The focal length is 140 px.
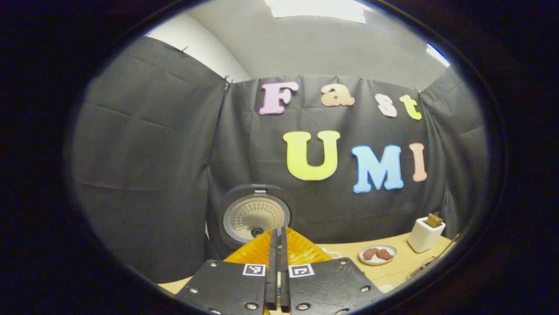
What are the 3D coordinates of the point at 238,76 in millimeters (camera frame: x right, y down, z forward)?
(-740, -1717, 2038)

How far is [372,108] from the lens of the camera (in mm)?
793

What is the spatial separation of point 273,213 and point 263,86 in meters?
1.10

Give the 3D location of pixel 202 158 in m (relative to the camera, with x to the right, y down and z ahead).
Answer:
(-0.533, -0.012, 0.875)

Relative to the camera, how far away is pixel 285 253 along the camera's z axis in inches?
3.40

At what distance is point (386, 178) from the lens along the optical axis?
0.70 m

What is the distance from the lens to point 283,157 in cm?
85.0

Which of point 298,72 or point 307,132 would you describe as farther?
point 298,72

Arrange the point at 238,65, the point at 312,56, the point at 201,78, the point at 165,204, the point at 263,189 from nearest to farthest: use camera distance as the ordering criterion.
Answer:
the point at 263,189 < the point at 165,204 < the point at 201,78 < the point at 312,56 < the point at 238,65

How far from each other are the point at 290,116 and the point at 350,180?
610mm

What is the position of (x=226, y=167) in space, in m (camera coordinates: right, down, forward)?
(-0.360, 0.056, 0.908)

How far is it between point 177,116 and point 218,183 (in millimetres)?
596

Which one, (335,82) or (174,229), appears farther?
(335,82)

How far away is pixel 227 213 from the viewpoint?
13.87 inches

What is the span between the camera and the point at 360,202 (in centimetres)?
70.5

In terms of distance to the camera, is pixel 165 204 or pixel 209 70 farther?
pixel 209 70

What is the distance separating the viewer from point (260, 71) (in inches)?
91.36

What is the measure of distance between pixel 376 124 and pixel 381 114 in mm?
122

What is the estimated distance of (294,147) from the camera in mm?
848

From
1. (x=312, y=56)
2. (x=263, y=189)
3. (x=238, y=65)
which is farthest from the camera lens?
(x=238, y=65)

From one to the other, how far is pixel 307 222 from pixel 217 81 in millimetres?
1478

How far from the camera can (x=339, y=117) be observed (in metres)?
0.84

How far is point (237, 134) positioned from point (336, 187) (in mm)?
770
